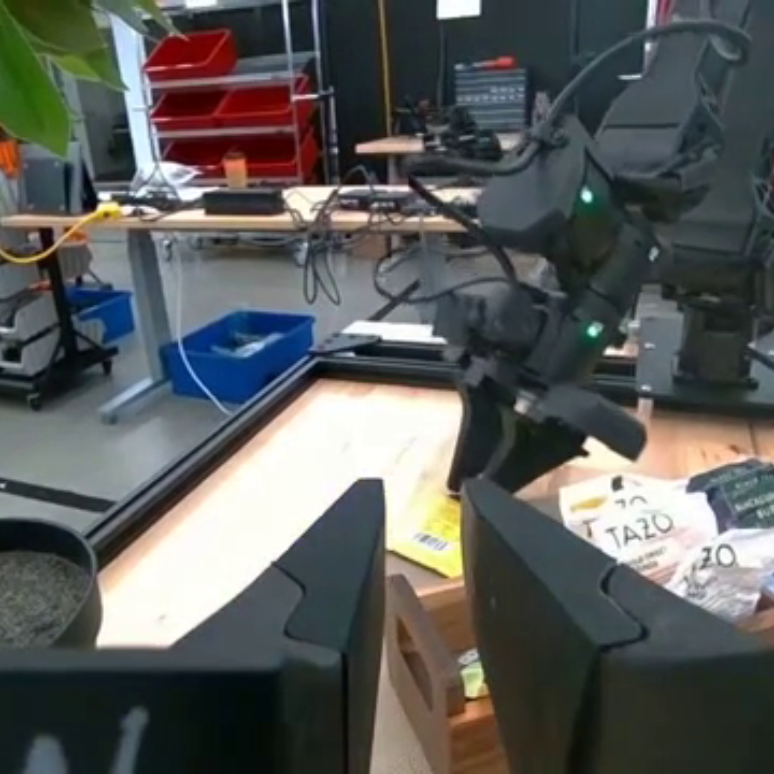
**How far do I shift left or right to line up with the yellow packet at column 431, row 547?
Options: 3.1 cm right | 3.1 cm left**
3.1 cm right

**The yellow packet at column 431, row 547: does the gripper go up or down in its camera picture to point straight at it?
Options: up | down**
down

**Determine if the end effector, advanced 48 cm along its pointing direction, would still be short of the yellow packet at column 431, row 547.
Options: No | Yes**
No

